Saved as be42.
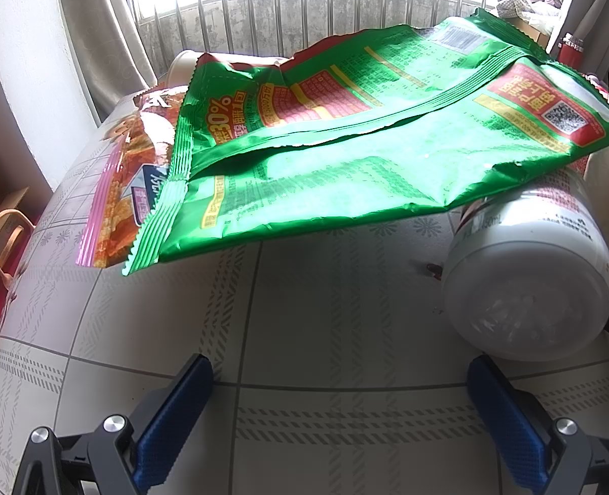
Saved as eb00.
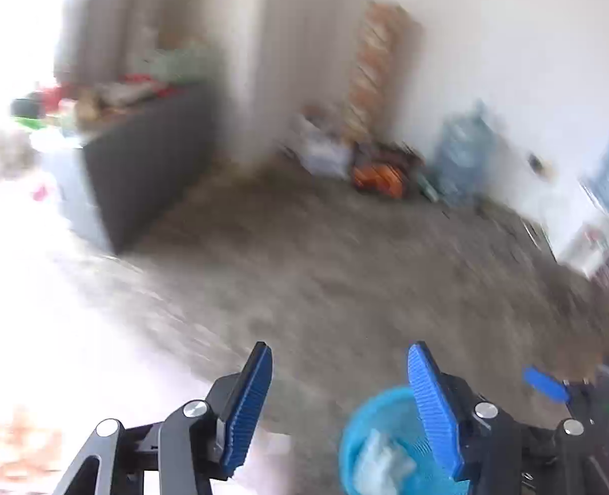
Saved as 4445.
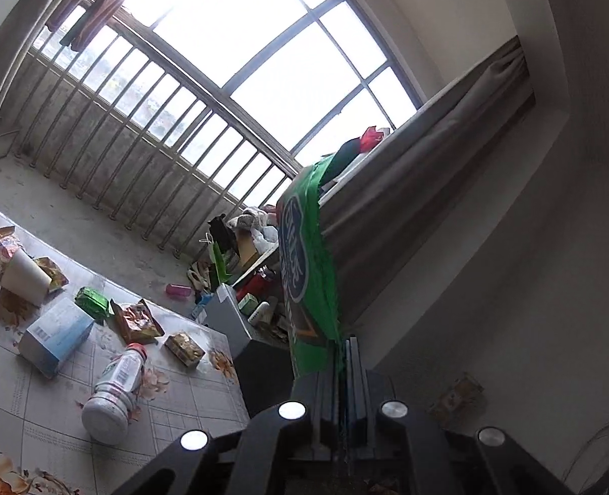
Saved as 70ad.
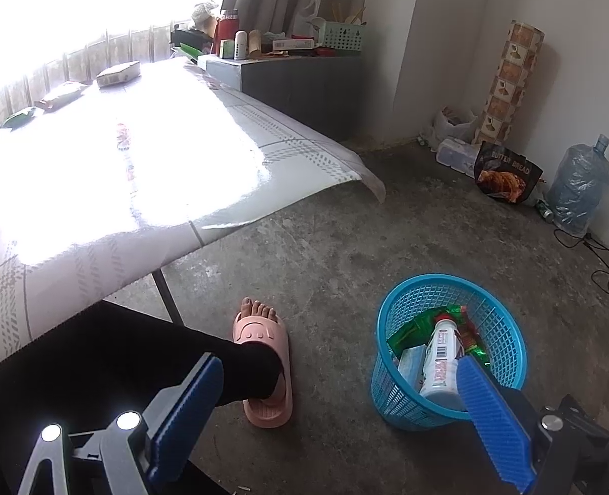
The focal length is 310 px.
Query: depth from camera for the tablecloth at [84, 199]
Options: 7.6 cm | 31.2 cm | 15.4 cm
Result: 15.4 cm
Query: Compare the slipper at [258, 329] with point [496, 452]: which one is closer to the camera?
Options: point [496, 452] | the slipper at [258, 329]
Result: point [496, 452]
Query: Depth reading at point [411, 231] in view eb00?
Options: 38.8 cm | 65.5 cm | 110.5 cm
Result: 110.5 cm
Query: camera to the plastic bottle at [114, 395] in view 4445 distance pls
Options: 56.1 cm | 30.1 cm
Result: 30.1 cm
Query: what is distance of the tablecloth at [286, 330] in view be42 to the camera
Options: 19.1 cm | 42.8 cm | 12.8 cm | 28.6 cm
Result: 12.8 cm
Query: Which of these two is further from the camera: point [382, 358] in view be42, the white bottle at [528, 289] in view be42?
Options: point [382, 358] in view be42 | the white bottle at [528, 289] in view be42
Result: point [382, 358] in view be42
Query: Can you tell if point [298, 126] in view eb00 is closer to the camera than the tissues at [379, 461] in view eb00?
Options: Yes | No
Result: No
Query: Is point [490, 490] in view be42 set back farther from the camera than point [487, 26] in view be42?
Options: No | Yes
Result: No
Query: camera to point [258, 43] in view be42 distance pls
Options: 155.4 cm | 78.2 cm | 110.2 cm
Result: 155.4 cm
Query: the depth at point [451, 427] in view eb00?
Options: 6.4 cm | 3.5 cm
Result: 6.4 cm
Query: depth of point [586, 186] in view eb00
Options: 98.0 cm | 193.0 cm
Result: 98.0 cm
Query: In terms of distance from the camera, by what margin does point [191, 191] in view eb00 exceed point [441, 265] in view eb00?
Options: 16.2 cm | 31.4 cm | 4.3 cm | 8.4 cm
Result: 16.2 cm
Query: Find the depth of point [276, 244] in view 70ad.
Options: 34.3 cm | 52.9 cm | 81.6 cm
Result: 81.6 cm
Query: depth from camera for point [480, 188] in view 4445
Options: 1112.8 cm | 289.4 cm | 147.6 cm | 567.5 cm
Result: 147.6 cm
